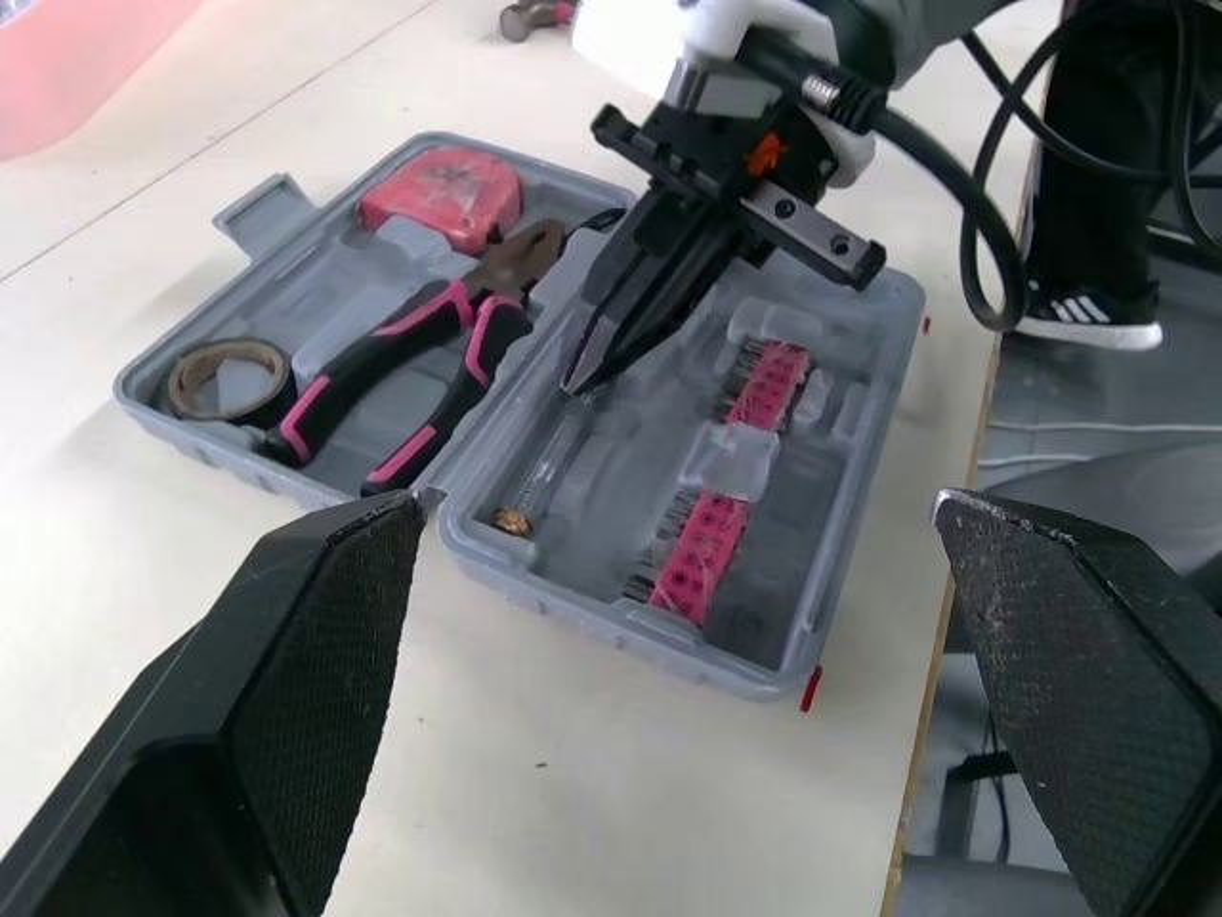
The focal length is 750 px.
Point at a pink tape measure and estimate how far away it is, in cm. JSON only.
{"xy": [445, 186], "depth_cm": 32.9}
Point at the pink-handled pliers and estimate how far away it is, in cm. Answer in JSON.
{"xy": [413, 342], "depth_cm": 28.2}
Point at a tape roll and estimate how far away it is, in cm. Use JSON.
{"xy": [216, 375], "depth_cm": 26.9}
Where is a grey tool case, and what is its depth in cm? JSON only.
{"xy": [841, 554], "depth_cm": 23.0}
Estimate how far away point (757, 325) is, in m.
0.293
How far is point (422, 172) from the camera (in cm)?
33.4
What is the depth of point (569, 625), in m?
0.223
